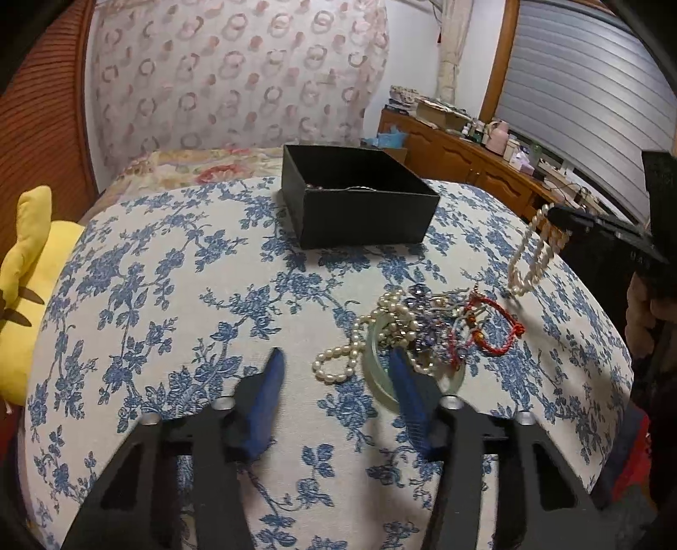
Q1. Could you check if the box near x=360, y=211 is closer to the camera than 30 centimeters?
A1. Yep.

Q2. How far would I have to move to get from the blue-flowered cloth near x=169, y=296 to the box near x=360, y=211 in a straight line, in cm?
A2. About 16.3 centimeters, straight-line.

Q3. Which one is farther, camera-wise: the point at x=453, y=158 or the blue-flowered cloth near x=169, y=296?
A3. The more distant is the point at x=453, y=158.

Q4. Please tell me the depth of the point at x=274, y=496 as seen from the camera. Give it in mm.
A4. Roughly 92 millimeters.

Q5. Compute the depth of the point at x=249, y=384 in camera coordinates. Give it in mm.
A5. Maybe 85 millimeters.

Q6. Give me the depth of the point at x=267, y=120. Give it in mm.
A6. Depth: 1648 millimeters.

